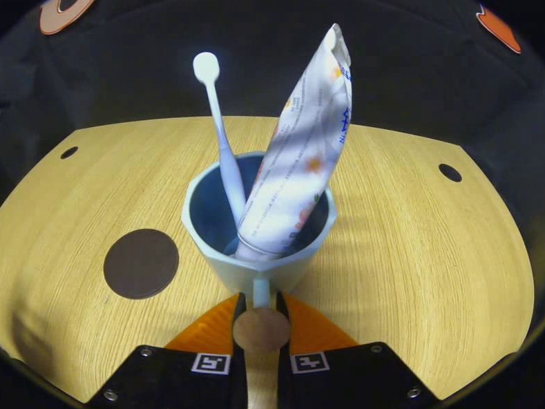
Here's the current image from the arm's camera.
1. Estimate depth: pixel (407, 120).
342 millimeters
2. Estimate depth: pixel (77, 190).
233 millimeters
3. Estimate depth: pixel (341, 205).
233 millimeters
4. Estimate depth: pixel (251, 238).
113 millimeters
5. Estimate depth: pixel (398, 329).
136 millimeters
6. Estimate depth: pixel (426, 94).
277 millimeters
